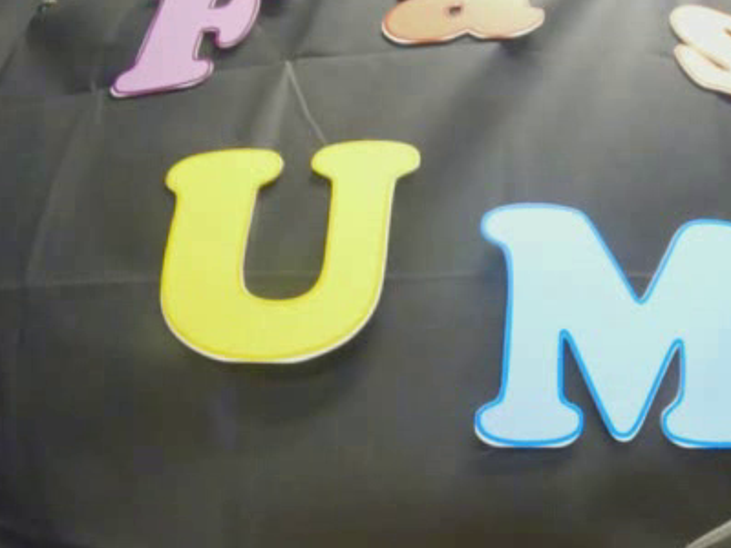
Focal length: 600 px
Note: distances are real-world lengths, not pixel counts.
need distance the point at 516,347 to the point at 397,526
0.306 meters.
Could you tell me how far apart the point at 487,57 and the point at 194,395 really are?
0.732 meters.
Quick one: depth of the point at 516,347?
0.717 meters.
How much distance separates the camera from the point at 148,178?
0.912 meters.
